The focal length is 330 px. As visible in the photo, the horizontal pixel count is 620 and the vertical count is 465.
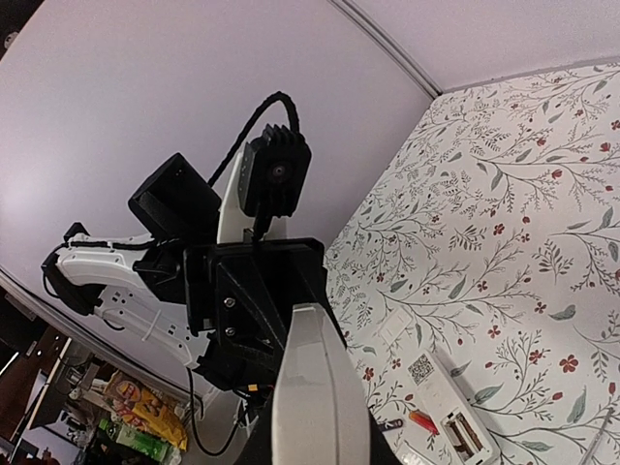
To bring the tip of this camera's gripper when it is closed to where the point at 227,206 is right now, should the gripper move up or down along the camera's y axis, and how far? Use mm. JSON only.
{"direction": "up", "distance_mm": 68}

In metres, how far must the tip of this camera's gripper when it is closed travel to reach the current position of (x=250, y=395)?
0.523

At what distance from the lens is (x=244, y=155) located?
7.52 inches

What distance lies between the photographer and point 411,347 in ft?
1.231

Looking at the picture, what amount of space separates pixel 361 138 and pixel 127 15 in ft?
2.044

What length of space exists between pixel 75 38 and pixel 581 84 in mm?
967

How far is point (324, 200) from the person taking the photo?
760 millimetres

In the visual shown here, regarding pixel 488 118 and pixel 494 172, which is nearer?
pixel 494 172

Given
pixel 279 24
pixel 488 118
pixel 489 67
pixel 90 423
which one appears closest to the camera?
pixel 488 118

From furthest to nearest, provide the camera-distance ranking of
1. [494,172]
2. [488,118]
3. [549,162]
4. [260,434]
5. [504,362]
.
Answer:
[488,118]
[494,172]
[549,162]
[504,362]
[260,434]

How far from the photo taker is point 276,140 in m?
0.177

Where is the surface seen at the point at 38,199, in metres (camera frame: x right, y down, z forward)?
(-0.614, -0.071, 0.565)

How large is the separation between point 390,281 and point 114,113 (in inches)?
25.10

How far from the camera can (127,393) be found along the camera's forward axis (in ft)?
2.199

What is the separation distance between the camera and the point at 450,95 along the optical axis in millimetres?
681

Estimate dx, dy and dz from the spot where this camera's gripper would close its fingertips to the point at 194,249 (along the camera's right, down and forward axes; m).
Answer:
(-0.077, -0.040, 0.110)

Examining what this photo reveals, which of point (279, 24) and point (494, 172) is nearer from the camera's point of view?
point (494, 172)

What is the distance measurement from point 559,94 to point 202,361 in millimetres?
704

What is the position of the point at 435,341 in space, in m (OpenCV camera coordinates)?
(0.143, 0.128, 0.350)

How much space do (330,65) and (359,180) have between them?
0.933 ft

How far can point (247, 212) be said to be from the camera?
0.201 meters

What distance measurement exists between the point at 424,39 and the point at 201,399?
1.037m

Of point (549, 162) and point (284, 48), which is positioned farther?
point (284, 48)

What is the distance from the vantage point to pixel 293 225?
74.9 centimetres

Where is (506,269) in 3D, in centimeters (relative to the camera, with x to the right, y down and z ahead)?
(21.7, 4.3, 32.4)

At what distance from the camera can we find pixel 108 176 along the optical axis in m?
0.610

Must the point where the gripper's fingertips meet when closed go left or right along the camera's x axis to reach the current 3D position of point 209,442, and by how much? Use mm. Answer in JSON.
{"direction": "left", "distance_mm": 25}
